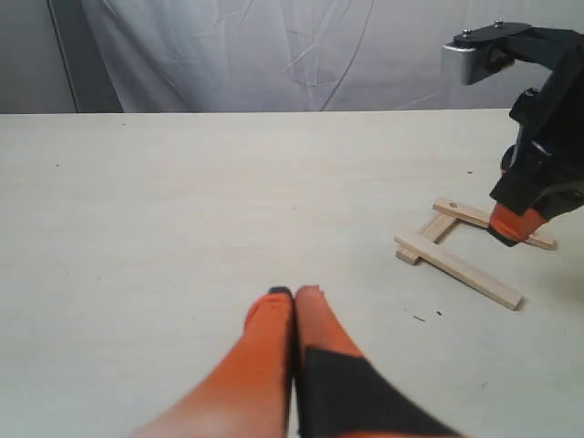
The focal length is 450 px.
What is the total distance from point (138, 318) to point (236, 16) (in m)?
0.547

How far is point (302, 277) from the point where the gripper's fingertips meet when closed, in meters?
0.268

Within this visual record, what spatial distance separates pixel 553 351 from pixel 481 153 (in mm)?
310

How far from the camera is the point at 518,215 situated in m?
0.294

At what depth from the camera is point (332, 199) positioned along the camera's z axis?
48.6 cm

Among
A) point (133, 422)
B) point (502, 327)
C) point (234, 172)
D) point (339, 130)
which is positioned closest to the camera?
point (133, 422)

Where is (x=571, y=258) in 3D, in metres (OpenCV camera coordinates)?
(0.257, 0.055, 0.416)

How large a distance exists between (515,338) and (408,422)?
322 millimetres

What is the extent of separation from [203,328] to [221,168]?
239mm

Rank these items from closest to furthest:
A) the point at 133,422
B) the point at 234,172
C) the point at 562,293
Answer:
the point at 133,422 < the point at 562,293 < the point at 234,172

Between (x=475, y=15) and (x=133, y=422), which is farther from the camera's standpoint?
(x=475, y=15)

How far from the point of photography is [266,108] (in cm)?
82.1

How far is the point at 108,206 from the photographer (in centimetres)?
46.5

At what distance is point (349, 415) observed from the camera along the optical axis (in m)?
0.064

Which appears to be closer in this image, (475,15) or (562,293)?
(562,293)

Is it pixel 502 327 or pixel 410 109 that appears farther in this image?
pixel 410 109

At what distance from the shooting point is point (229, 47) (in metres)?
0.762

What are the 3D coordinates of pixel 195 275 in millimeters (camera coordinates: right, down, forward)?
(-81, 65, 385)

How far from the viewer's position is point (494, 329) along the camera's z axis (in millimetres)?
344

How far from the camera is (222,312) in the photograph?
351 millimetres

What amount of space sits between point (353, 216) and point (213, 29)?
458 mm

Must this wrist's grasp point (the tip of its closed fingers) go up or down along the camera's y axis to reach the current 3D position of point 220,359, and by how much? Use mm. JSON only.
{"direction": "down", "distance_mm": 80}

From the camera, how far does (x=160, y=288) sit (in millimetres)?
371

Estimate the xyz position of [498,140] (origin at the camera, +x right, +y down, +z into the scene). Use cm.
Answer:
(28.2, -7.9, 61.5)

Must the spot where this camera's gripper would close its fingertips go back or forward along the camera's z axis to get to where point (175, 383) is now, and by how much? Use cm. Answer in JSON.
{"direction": "forward", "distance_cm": 18.1}

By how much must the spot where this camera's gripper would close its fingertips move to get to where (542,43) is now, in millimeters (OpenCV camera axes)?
(144, -122, 142)

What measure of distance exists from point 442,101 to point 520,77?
137mm
